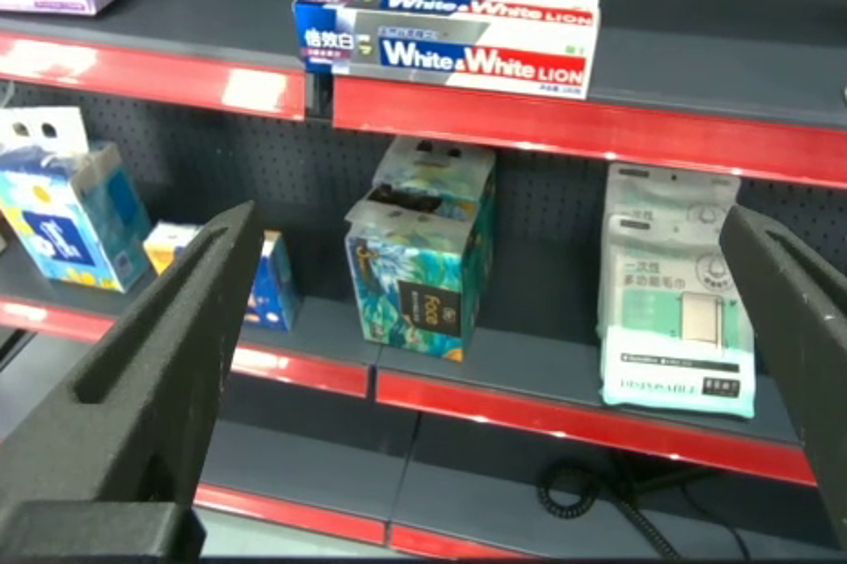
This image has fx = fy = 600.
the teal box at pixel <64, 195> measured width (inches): 6.3
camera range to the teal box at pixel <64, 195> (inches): 27.5
